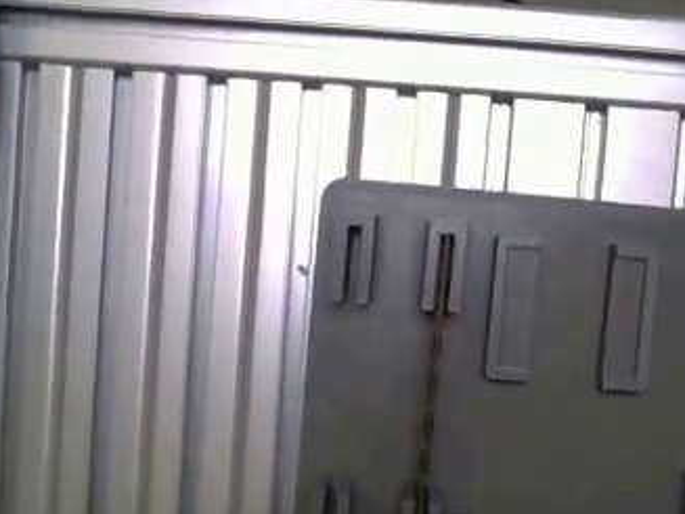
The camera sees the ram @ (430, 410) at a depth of 33.6 centimetres.
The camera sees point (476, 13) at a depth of 34.4 centimetres.
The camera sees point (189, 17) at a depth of 35.1 centimetres.
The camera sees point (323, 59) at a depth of 34.8 centimetres.
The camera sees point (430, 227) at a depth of 32.1 centimetres.
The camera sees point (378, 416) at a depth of 34.0 centimetres.
